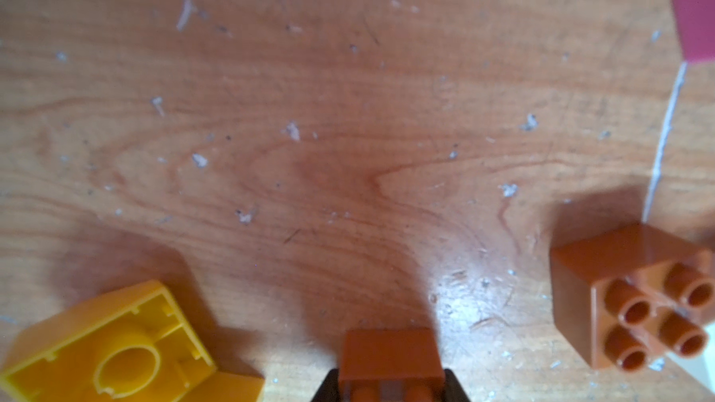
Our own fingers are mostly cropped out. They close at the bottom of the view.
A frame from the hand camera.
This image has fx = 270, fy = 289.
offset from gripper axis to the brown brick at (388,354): 0.1 centimetres to the right; 1.6 centimetres up
